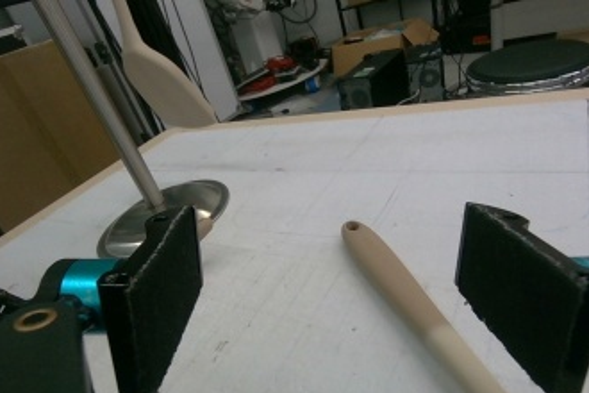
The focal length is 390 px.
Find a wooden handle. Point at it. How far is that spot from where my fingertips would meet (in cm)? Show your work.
Where the fingertips would meet: at (320, 236), depth ≈ 11.2 cm
Wooden handle: at (373, 256), depth ≈ 24.2 cm
Forward = object depth - fingertip depth = 24.2 - 11.2 = 13.0 cm
Right of the fingertips ≈ 4.4 cm
Down from the fingertips ≈ 2.0 cm
Straight-line distance = √(forward² + right² + down²) = √(13.0² + 4.4² + 2.0²) = 13.9 cm
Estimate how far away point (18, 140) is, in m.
1.788
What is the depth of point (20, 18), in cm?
207.1
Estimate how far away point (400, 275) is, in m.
0.221
